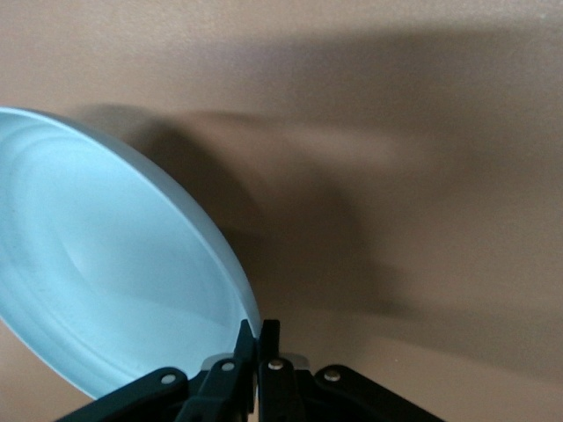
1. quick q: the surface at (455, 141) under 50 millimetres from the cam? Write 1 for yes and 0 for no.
0
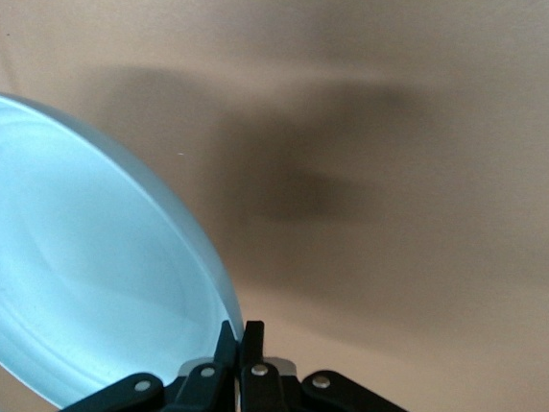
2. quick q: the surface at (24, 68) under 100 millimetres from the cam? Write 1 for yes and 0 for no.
0
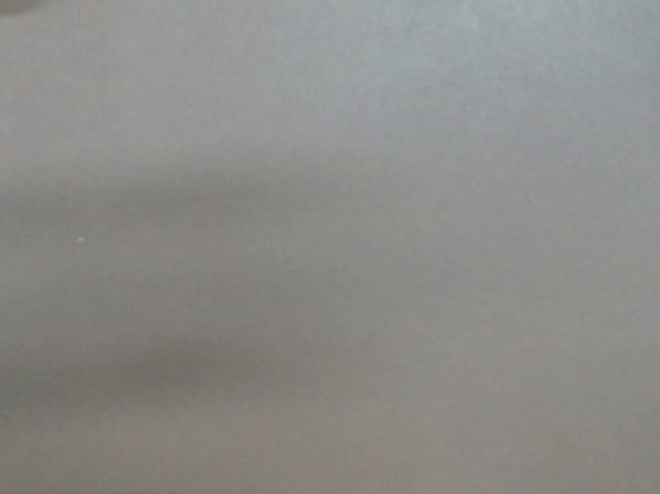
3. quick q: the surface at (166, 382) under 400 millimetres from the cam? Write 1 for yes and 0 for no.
0
